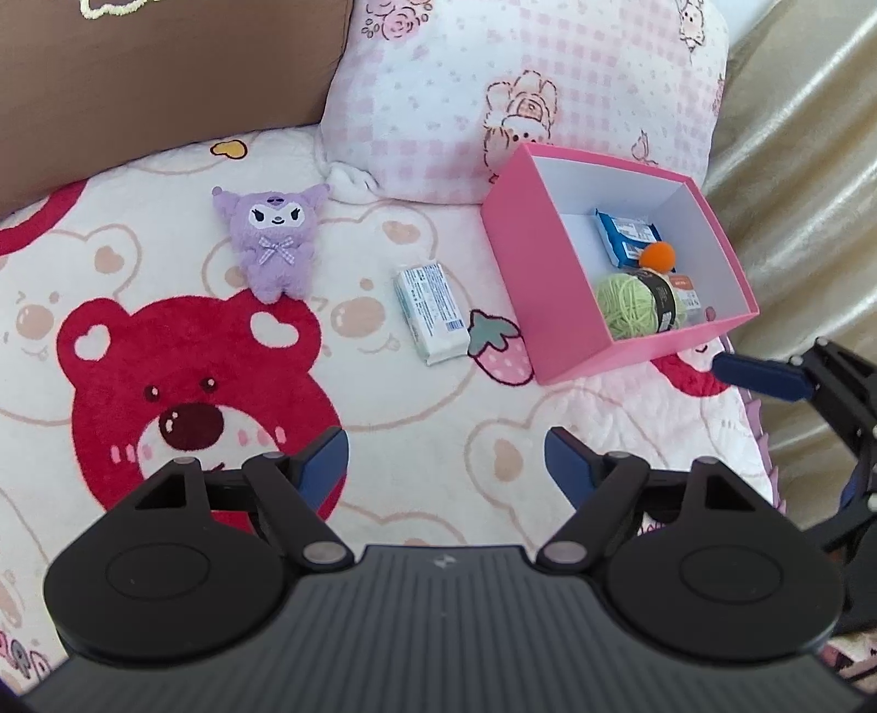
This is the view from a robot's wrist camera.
If the robot pushed the checked bow sideways toward the blue snack packet located at x=625, y=233, would it push to the right or left, as seen by the camera?
right

Which direction, left or right in the image, do you nudge the blue snack packet located at x=625, y=233 to move it nearer the white rectangular tissue pack?
left

A helper must lay a rope straight from the camera to one object. Which requires the shortest rope, the checked bow or the small orange-and-white packet located at x=692, y=296?
the checked bow

Would a student be correct in claiming the camera is closer to the checked bow than to the small orange-and-white packet located at x=692, y=296?
yes

In the camera image, which way does the gripper travel when it goes straight from the small orange-and-white packet located at x=692, y=296 over to the white rectangular tissue pack: right or left?
left

A hand reaching in from which edge of the photo is less likely to knock the checked bow, right or left?
right

